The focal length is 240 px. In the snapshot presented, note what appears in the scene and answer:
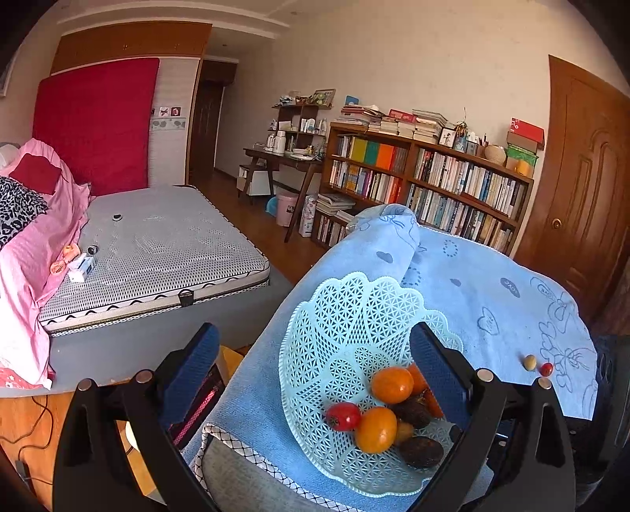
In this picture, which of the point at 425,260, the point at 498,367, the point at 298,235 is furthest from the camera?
the point at 298,235

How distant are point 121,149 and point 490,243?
11.901 feet

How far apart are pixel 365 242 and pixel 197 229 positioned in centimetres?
112.8

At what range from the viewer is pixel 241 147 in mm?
3834

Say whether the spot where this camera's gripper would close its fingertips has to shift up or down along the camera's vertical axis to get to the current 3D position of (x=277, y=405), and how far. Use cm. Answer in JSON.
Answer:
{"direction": "down", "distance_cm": 7.7}

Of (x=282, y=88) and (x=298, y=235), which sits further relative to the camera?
(x=282, y=88)

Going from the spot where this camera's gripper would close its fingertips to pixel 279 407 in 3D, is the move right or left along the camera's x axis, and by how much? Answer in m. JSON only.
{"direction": "left", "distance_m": 0.025}

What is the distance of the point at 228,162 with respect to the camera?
4323 mm

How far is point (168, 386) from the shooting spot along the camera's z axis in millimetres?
63

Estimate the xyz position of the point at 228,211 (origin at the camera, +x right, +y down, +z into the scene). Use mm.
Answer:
(-991, -556, 2716)

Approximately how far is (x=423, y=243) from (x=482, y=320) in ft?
0.935

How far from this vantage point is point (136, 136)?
6.771 ft

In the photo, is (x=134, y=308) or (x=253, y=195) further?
(x=253, y=195)

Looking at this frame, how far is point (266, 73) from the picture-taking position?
9.705 feet

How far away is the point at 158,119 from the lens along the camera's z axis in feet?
7.819

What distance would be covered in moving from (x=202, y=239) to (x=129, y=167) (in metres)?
2.168

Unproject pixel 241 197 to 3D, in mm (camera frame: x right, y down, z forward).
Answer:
(-990, -839, 3203)

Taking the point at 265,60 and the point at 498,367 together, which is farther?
the point at 265,60

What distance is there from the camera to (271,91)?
293.9 centimetres

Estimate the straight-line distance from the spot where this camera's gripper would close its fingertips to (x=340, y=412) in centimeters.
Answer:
9.7

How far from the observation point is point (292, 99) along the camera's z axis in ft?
7.690

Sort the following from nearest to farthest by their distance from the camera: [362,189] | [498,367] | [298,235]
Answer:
[498,367], [362,189], [298,235]

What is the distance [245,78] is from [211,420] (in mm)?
5025

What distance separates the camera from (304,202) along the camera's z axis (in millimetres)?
2225

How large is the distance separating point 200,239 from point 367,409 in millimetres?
1180

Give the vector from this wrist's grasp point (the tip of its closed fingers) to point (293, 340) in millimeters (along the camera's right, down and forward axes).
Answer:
(-14, 29, 49)

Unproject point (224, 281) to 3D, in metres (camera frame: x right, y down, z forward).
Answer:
(-0.358, 0.095, 0.934)
